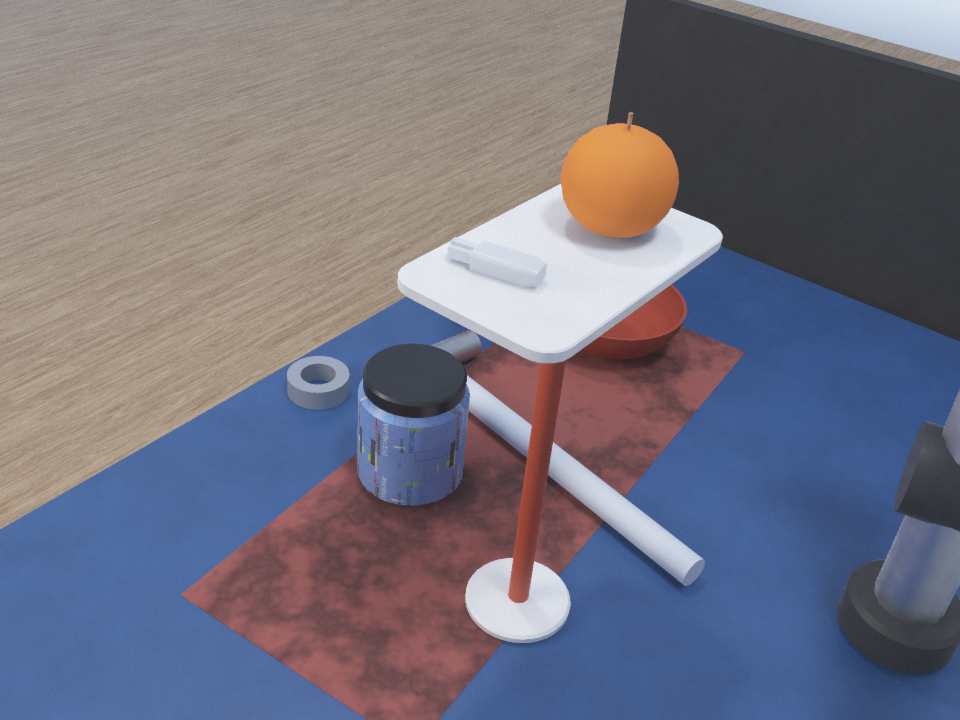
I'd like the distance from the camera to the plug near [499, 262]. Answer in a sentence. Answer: The distance between the lens and the plug near [499, 262] is 54.0 cm.
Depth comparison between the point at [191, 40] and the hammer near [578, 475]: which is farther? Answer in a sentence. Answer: For the point at [191, 40] versus the hammer near [578, 475], the deeper object is the point at [191, 40].
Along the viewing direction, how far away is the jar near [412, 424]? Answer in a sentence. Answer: The camera sees the jar near [412, 424] at a depth of 77.0 cm.
